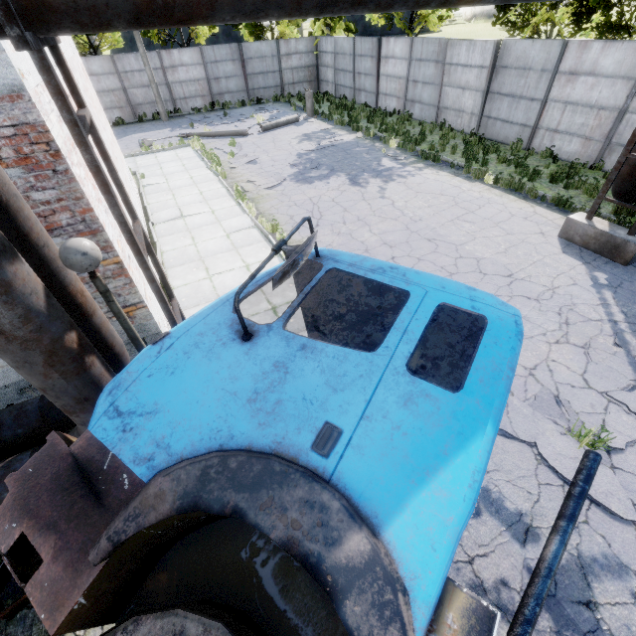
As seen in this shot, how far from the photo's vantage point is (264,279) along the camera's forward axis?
8.64 feet

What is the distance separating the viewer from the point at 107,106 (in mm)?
22000

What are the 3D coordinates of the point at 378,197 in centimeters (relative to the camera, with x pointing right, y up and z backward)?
(216, 434, -1143)

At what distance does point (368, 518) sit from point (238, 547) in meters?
0.93

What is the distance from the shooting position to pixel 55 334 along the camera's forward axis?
2752 millimetres

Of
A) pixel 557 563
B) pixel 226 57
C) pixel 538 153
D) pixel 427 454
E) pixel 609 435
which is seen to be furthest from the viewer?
pixel 226 57

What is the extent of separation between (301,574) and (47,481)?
5.14 feet

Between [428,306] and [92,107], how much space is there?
1065 cm

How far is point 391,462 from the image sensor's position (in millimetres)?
1646

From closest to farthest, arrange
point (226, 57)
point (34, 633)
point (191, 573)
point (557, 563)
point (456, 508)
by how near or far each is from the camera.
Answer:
1. point (456, 508)
2. point (191, 573)
3. point (557, 563)
4. point (34, 633)
5. point (226, 57)

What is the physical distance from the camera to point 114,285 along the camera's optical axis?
4.80 metres

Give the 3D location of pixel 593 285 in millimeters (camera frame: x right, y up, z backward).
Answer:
(6341, 743, -7312)

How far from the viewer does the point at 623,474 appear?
4.39 meters

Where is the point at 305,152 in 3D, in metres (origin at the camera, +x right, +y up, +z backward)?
(-0.61, 8.15, -15.66)

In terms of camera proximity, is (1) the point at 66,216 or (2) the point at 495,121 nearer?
(1) the point at 66,216

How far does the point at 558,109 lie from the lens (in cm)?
1260

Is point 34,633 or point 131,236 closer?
point 131,236

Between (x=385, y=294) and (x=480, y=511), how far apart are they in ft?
10.9

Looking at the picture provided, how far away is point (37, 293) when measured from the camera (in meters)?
2.58

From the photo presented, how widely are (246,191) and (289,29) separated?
23.8 metres

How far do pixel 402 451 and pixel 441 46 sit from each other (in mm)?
21191

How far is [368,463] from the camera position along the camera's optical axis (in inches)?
65.3
